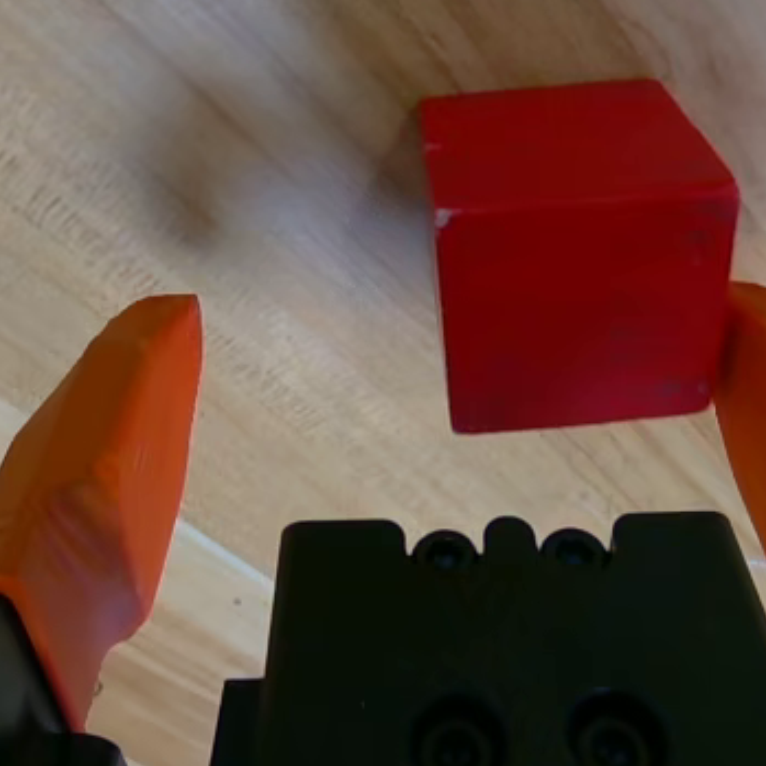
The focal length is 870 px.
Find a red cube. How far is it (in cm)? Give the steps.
Pixel: (587, 205)
Endpoints: (437, 268), (732, 238)
Size in the image = sqrt((732 - 437)^2 + (268 - 238)^2) = 297 px
Real size ≈ 3.7 cm
Depth = focal length * real size / size in the image = 870 * 3.7 / 297 = 10.8 cm
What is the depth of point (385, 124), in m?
0.148
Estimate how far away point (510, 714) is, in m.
0.063
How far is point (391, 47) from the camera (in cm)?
14.0
